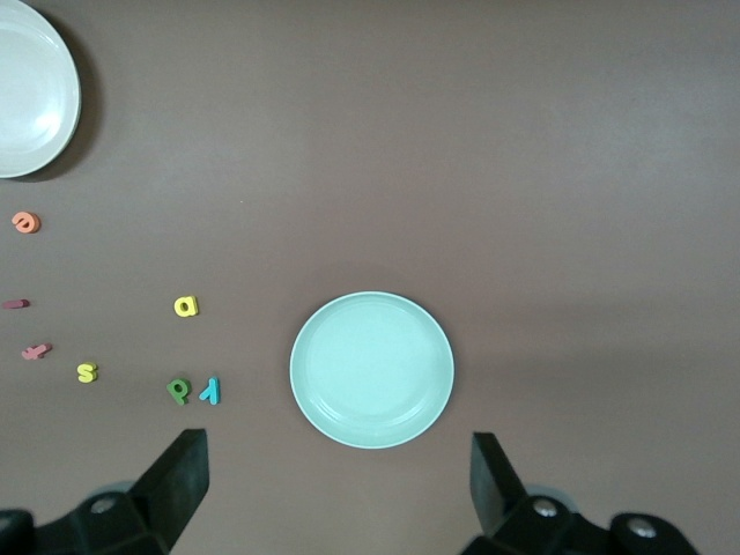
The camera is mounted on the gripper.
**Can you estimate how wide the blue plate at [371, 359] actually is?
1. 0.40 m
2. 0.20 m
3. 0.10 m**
2. 0.20 m

